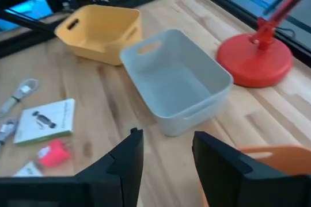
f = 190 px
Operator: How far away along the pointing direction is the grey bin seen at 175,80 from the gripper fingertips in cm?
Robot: 30.9
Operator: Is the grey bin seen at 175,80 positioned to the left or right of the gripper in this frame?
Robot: right
